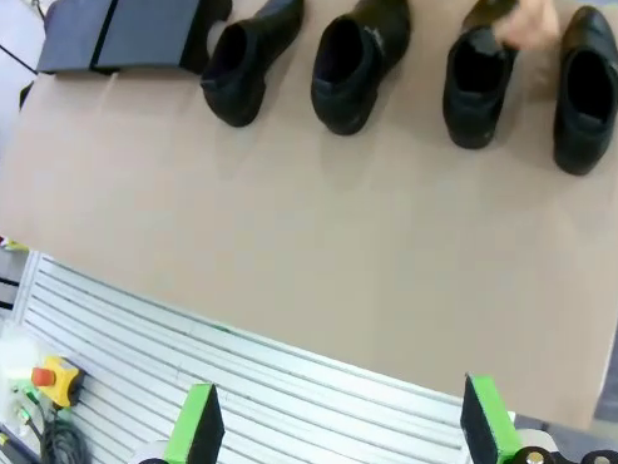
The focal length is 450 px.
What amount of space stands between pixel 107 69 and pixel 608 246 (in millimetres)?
891

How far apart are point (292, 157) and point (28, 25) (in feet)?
11.617

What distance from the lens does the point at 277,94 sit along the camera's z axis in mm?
661

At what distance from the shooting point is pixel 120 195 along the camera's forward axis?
709mm

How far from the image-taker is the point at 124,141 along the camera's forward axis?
0.742 meters

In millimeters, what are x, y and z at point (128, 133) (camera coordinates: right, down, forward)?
(-316, -174, 744)

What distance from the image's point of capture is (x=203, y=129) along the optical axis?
2.253 ft

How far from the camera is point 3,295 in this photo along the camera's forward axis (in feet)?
6.729

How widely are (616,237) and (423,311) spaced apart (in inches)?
9.97

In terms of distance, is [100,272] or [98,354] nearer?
[100,272]

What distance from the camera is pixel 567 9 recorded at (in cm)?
55.0

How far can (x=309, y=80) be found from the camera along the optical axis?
0.651 metres

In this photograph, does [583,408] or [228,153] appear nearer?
[583,408]

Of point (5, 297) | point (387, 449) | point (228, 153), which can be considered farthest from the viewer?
point (5, 297)

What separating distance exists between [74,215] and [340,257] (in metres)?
0.492

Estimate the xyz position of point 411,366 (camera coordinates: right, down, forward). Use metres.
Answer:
(0.116, 0.153, 0.493)

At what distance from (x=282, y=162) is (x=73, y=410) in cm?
65.8

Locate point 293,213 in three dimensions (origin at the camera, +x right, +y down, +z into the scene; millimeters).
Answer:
(-20, -24, 594)

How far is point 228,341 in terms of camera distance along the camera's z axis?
0.721 m

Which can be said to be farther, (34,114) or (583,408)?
(34,114)

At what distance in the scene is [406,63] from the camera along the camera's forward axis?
0.608 m

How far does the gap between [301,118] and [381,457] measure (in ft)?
1.632

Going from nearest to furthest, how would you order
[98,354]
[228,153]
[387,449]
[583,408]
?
1. [583,408]
2. [387,449]
3. [228,153]
4. [98,354]
